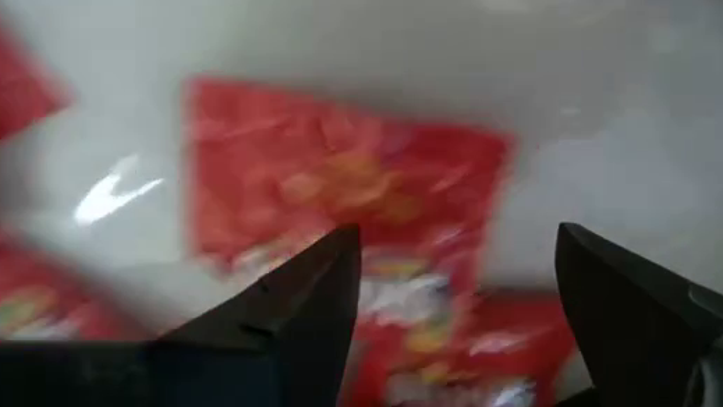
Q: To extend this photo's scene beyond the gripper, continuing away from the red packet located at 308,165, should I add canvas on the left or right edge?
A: Right.
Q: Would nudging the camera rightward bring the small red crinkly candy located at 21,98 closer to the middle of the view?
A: No.
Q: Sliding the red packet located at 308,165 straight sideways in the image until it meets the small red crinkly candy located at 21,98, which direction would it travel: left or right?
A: Left.
